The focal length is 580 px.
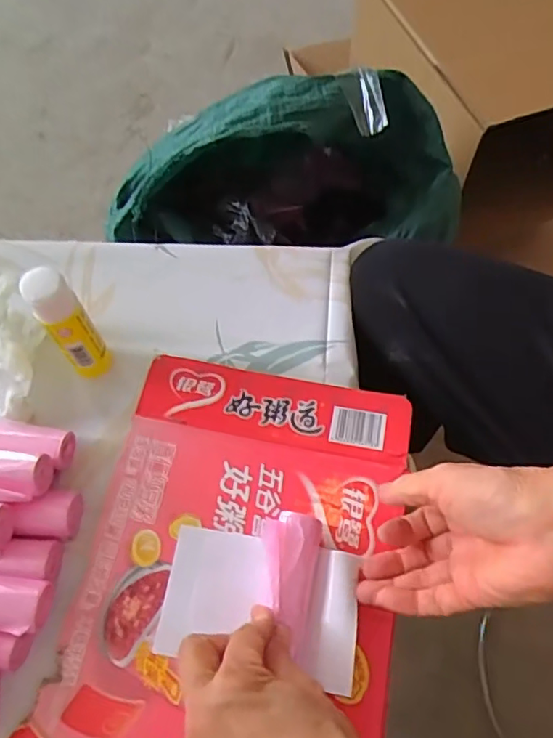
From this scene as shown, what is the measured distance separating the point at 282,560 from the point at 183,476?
95mm

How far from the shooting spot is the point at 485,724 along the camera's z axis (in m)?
0.73

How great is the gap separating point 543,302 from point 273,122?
29.0 cm

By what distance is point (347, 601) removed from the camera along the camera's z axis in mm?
359

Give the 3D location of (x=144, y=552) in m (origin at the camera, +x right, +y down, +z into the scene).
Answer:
(-0.087, 0.121, 0.385)

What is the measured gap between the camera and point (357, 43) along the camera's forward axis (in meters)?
1.05

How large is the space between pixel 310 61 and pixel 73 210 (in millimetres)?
553

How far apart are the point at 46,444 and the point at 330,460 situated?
199mm

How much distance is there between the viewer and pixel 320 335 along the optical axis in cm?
45.9

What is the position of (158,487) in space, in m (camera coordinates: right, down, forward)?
(-0.082, 0.083, 0.406)

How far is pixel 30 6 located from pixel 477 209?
153.4 cm

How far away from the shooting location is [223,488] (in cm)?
40.6

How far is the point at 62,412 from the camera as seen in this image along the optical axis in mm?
437

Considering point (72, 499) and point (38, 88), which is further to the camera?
point (38, 88)

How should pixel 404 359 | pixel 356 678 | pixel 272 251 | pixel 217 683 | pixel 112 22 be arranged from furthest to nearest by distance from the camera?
pixel 112 22
pixel 272 251
pixel 404 359
pixel 356 678
pixel 217 683

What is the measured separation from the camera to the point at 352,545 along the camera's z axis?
0.39m

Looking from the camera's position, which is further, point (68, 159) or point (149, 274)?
point (68, 159)

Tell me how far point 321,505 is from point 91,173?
1020 millimetres

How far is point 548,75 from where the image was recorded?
729mm

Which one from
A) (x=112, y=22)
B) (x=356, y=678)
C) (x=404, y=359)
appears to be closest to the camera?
(x=356, y=678)

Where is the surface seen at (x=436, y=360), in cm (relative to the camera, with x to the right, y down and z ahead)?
(11.6, -0.6, 42.3)

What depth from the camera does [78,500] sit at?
15.44 inches
